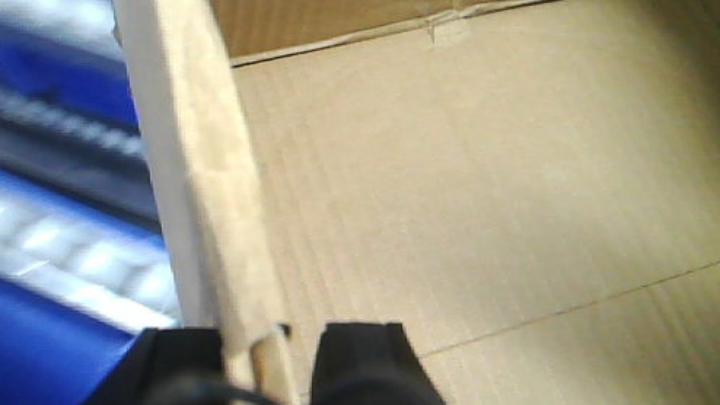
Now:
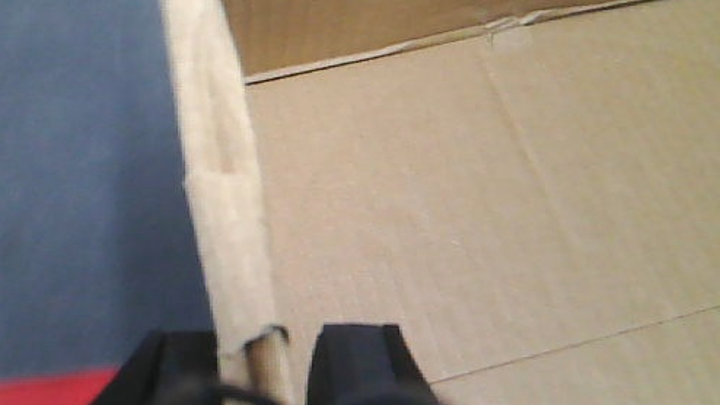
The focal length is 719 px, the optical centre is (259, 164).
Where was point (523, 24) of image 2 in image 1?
[462, 16]
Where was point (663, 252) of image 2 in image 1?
[595, 241]
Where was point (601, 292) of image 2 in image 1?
[540, 280]
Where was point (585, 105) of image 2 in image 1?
[520, 100]
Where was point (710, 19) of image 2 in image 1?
[631, 17]
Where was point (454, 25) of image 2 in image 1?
[397, 22]
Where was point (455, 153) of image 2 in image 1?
[401, 149]
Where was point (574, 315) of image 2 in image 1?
[517, 304]
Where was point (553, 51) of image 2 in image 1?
[489, 47]
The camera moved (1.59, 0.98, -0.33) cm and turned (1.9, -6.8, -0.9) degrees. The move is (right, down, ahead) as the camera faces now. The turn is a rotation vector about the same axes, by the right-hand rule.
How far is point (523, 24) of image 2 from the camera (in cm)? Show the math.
In image 1: (462, 16)
Lens distortion: small
Corrected for the turn = (462, 16) rotated by (-1.9, 6.8, 0.9) degrees = (558, 39)
Disparity in x = 558 − 523 = 35 px
Pixels from centre = 558 − 259 = 299 px
Depth = (focal length × move right − pixels from centre × move ahead) / disparity = (719 × 1.59 − 299 × (-0.33)) / 35 = (1143.21 − (-98.67)) / 35 = 1241.88 / 35 = 35.5 cm
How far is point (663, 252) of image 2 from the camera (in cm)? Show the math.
In image 1: (595, 241)
Lens distortion: small
Corrected for the turn = (595, 241) rotated by (-1.9, 6.8, 0.9) degrees = (706, 278)
Disparity in x = 706 − 663 = 43 px
Pixels from centre = 706 − 259 = 447 px
Depth = (focal length × move right − pixels from centre × move ahead) / disparity = (719 × 1.59 − 447 × (-0.33)) / 43 = (1143.21 − (-147.51)) / 43 = 1290.72 / 43 = 30.0 cm
